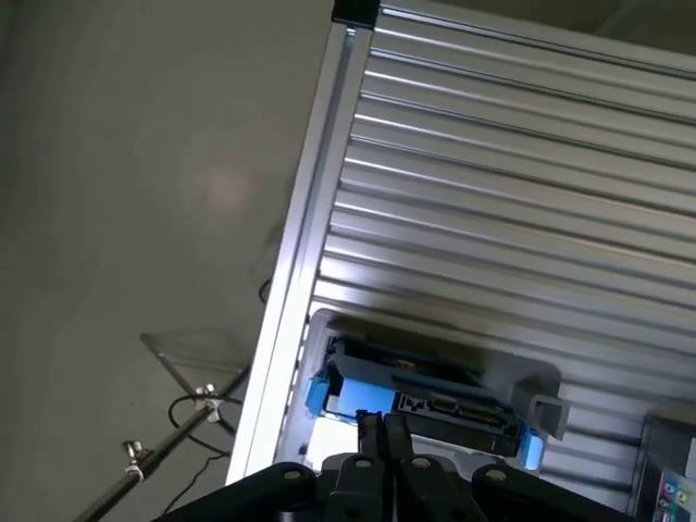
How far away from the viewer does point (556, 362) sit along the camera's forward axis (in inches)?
14.38

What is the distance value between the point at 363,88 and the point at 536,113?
6.02 inches

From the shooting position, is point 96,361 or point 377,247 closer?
point 377,247

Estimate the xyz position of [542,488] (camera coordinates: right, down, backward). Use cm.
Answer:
(4.4, 5.0, -9.6)

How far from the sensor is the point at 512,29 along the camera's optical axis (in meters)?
0.372

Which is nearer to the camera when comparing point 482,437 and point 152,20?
point 482,437

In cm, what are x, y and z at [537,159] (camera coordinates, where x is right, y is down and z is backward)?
(16.6, -9.3, -37.1)

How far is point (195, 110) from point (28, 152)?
50.5cm

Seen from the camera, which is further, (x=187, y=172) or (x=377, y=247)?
(x=187, y=172)

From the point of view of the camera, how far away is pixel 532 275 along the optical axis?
369 mm

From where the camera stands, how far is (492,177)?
37.1 cm

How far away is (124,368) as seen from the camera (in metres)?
1.196

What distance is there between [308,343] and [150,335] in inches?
38.96

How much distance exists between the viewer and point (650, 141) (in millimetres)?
369

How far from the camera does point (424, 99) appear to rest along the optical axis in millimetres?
374

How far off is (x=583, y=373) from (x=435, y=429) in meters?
0.221

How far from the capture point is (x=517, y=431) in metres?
0.210

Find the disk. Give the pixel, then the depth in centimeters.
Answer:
[435,409], 21.4 centimeters
